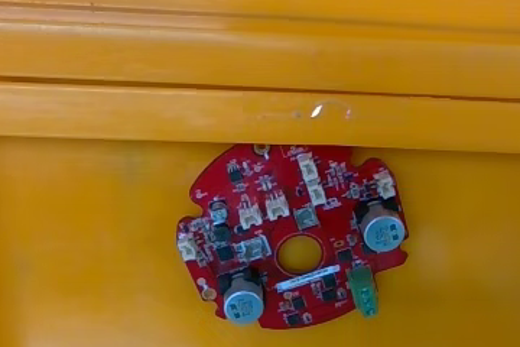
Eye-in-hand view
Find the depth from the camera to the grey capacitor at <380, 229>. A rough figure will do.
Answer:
About 0.22 m.
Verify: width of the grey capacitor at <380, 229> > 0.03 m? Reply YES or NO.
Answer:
NO.
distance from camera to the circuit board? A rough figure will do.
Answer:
About 0.22 m.
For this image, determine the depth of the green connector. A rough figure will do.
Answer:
About 0.24 m.
